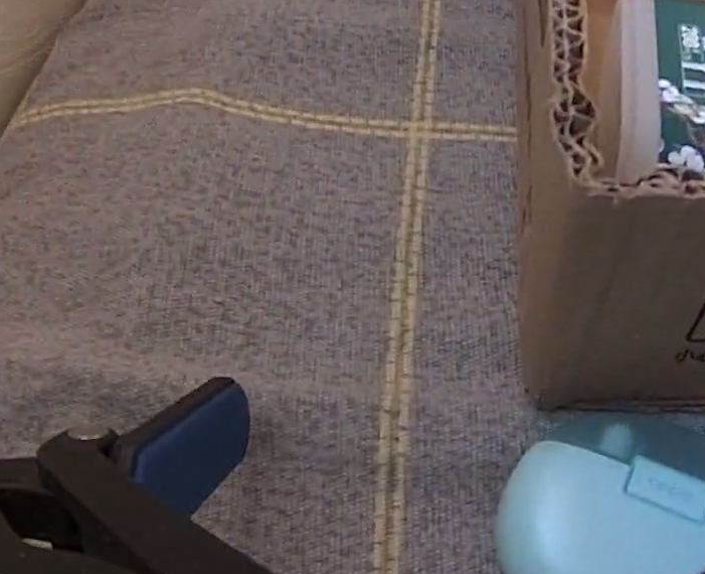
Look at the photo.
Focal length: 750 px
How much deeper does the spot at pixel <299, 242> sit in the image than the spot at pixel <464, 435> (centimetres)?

The range offset of the spot at pixel <299, 242> beyond the spot at pixel <464, 435> is 3.2 cm.

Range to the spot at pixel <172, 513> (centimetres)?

Relative to the camera, the spot at pixel <172, 513> sits at a depth of 8.2 cm.

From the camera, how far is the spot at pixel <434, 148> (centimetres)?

Seen from the camera, the spot at pixel <434, 148> lies at a depth of 21.5 cm.

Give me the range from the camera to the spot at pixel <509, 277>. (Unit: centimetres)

The distance between the lens and the spot at pixel <509, 277> is 19.0 cm.

